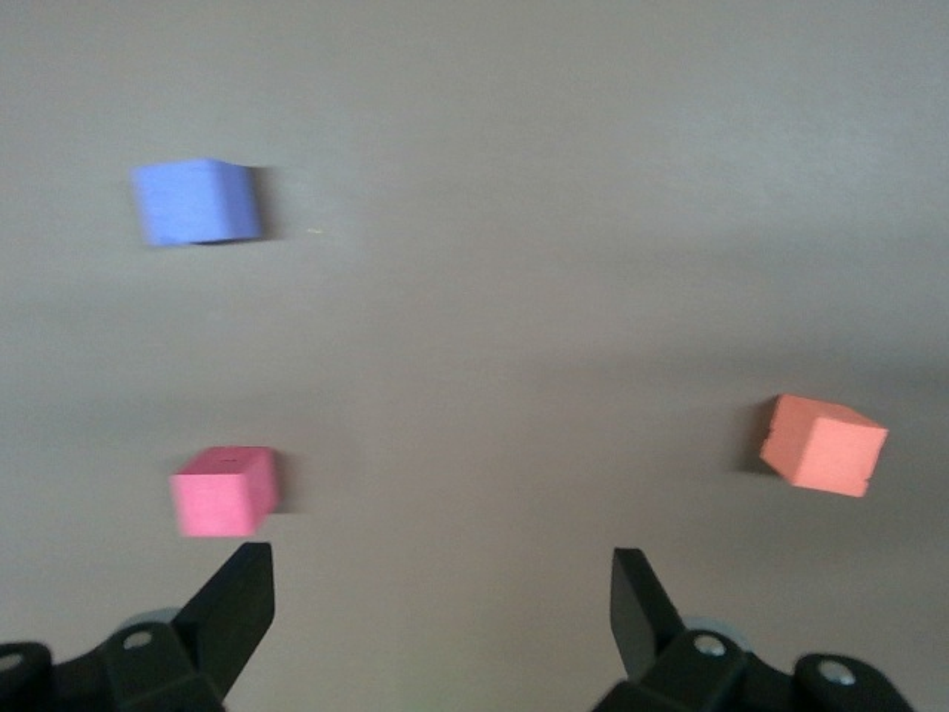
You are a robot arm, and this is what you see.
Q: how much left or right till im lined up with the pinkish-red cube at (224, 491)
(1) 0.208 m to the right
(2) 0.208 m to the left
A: (2)
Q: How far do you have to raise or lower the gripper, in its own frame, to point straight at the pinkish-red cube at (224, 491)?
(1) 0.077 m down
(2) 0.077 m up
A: (1)
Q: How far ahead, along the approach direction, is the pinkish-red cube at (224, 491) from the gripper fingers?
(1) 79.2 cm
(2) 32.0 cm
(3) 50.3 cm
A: (2)
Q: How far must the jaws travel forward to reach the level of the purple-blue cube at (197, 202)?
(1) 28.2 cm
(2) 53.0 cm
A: (1)
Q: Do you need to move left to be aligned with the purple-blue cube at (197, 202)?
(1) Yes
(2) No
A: (1)
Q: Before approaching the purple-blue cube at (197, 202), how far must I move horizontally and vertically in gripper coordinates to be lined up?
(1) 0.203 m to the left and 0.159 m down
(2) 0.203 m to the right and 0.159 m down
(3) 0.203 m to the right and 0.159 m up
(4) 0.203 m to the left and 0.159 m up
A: (4)
